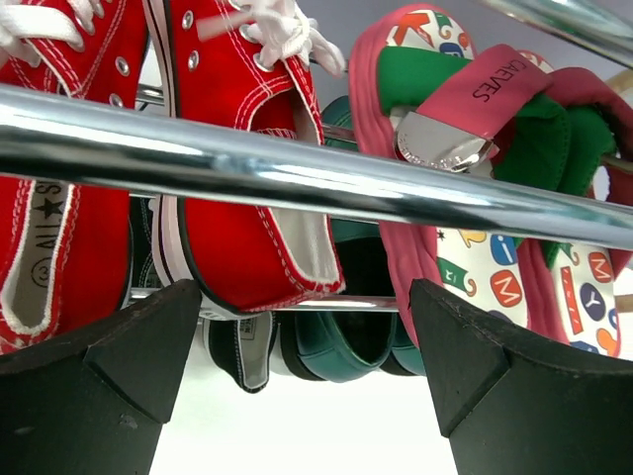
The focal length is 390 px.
For someone being photographed and looking back at this camera, is the red shoe near (64,271) on their left or right?
Right.
If a banner gradually covered the image from the top down, which of the silver rod near (55,138) or the red shoe near (64,271) would be hidden first?
The silver rod.
